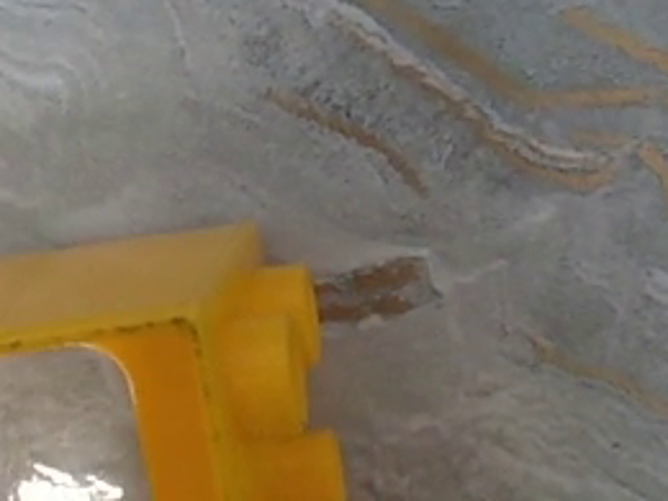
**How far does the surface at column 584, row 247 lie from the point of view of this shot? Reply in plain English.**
The surface at column 584, row 247 sits 9.9 cm from the camera.

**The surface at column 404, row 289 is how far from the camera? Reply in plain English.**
From the viewpoint of this photo, the surface at column 404, row 289 is 10.0 cm away.

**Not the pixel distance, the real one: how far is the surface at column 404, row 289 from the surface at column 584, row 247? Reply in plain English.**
A string stretched from the surface at column 404, row 289 to the surface at column 584, row 247 would measure 1.8 cm.

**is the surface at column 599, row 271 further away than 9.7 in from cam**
No.

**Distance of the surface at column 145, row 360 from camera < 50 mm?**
No.

